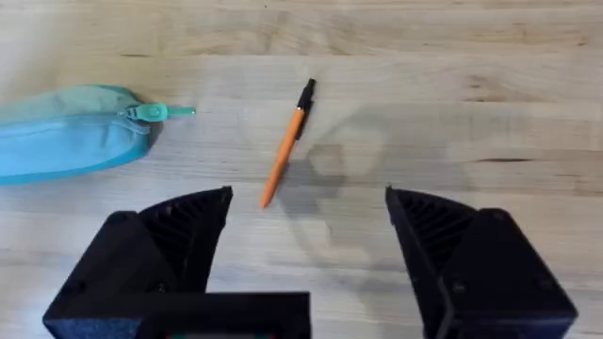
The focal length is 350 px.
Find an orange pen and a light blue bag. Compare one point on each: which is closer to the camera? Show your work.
Orange pen: pixel (304, 104), depth ≈ 35.6 cm
Light blue bag: pixel (76, 131), depth ≈ 31.5 cm
Comparison: 31.5 < 35.6
Answer: light blue bag
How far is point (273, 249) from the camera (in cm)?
37.8
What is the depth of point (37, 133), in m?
0.307
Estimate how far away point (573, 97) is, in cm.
33.5
